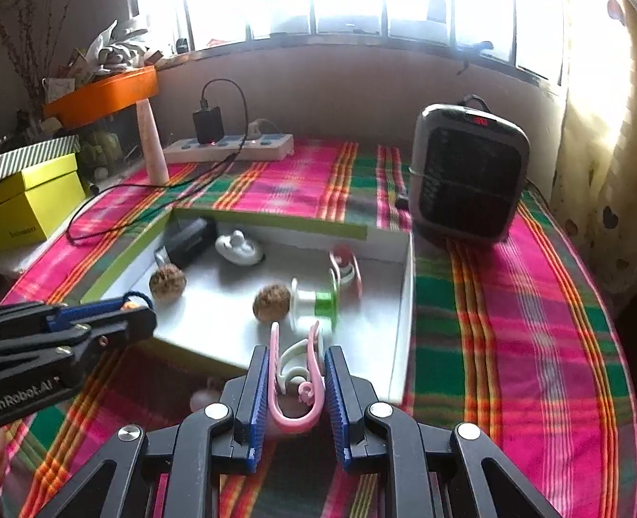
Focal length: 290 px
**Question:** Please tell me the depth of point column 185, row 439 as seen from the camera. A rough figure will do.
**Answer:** 6 centimetres

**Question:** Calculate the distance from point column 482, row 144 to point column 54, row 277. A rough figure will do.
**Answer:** 49 centimetres

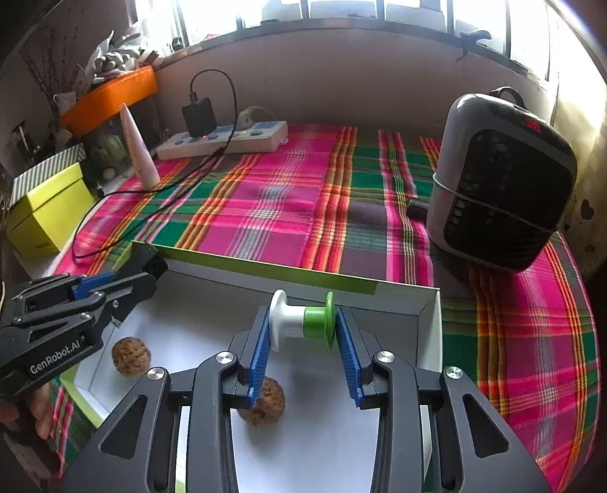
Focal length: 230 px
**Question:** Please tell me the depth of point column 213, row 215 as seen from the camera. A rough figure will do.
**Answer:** 23 centimetres

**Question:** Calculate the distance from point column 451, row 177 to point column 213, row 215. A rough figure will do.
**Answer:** 22 centimetres

